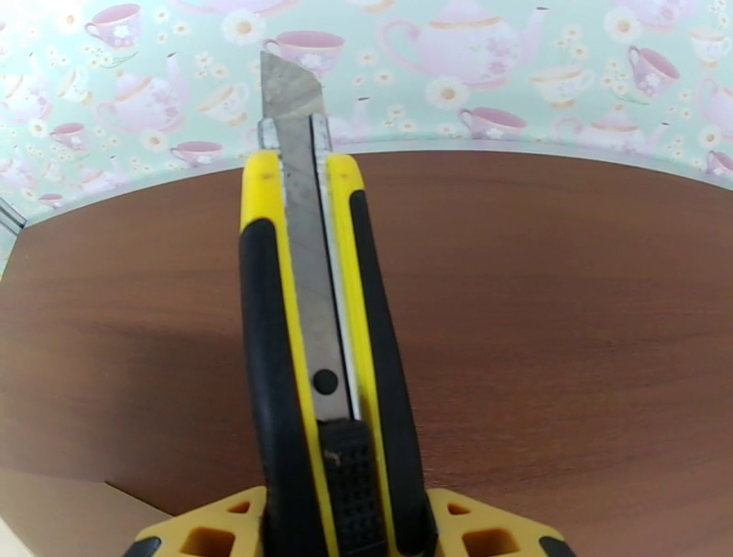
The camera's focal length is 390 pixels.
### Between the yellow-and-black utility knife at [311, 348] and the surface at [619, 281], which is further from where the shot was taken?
surface at [619, 281]

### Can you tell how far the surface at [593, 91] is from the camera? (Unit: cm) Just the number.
25.5

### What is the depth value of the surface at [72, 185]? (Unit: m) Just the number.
0.430

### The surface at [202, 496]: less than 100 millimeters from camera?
No.

